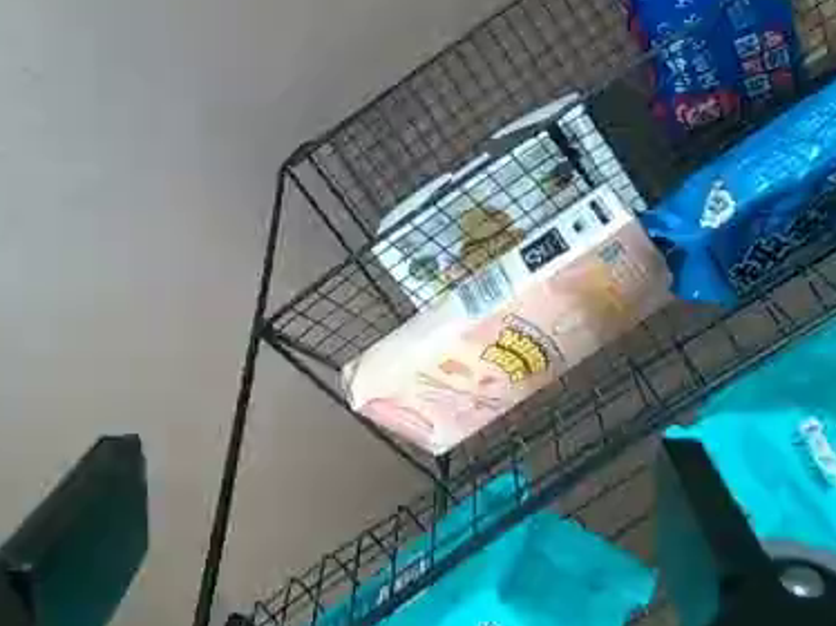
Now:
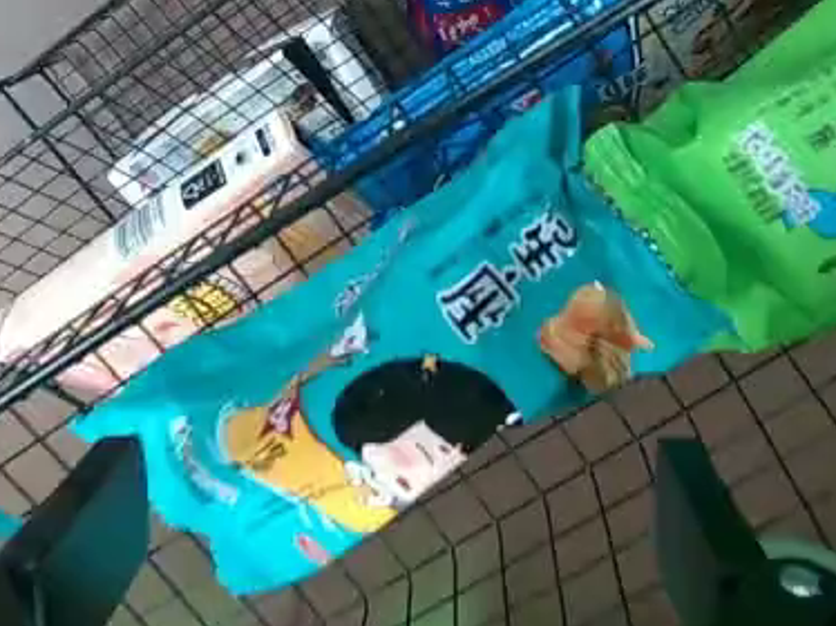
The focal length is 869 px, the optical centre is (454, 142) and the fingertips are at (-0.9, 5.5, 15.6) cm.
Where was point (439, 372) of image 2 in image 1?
out of view
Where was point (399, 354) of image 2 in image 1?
out of view
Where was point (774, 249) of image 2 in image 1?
out of view
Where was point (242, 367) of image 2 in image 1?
[823, 381]
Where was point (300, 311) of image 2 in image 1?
out of view
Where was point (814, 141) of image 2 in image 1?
out of view
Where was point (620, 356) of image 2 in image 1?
out of view
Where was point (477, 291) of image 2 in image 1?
out of view
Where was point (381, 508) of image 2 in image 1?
out of view
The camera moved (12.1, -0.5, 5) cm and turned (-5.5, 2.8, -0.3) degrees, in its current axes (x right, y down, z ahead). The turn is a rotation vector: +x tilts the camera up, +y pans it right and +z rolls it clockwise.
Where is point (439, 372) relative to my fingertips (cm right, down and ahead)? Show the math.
Same point in image 1: out of view, so can't triangulate
Depth by eye ~ 14.0 cm
Right of the camera = (x - centre x) * depth / focal length = (439 - 454) * 14.0 / 869 = -0.2 cm
Down from the camera = (y - centre y) * depth / focal length = (372 - 142) * 14.0 / 869 = 3.7 cm
Offset = (right, down, depth) - fingertips = (-0.2, 3.7, 14.0) - (-0.9, 5.5, 15.6) = (0.7, -1.8, -1.6) cm
Is that point where the fingertips would close? no
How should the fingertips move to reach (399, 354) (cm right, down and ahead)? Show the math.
Same point in image 1: out of view, so can't triangulate
Depth by eye ~ 14.1 cm
Right of the camera = (x - centre x) * depth / focal length = (399 - 454) * 14.1 / 869 = -0.9 cm
Down from the camera = (y - centre y) * depth / focal length = (354 - 142) * 14.1 / 869 = 3.4 cm
Offset = (right, down, depth) - fingertips = (-0.9, 3.4, 14.1) - (-0.9, 5.5, 15.6) = (0.0, -2.1, -1.5) cm
Is that point where the fingertips would close? no
